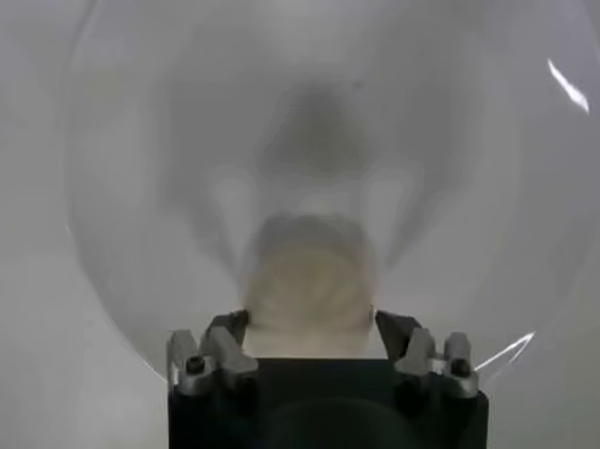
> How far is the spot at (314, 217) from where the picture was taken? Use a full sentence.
Seen from the camera, the spot at (314, 217) lies at a depth of 9.7 inches.
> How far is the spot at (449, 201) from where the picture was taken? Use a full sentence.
Seen from the camera, the spot at (449, 201) lies at a depth of 9.9 inches.
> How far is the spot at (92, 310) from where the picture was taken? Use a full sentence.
Seen from the camera, the spot at (92, 310) lies at a depth of 9.6 inches.
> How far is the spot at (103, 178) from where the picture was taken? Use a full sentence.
Seen from the camera, the spot at (103, 178) lies at a depth of 8.3 inches.
